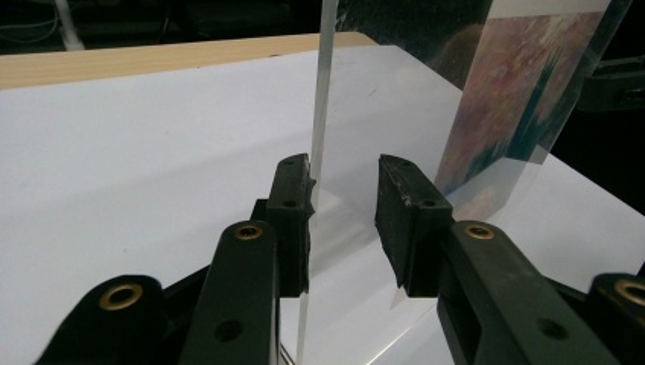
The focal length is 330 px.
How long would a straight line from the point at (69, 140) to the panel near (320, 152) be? Roughly 306 millimeters in a straight line.
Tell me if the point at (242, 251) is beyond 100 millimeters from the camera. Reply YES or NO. NO
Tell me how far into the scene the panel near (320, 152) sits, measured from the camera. Roughly 96 millimeters from the viewpoint.
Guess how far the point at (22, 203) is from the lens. The point at (22, 203) sits about 248 millimeters away.
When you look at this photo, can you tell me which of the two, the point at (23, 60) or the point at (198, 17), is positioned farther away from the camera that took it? My answer is the point at (198, 17).
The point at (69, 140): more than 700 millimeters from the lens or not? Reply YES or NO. NO
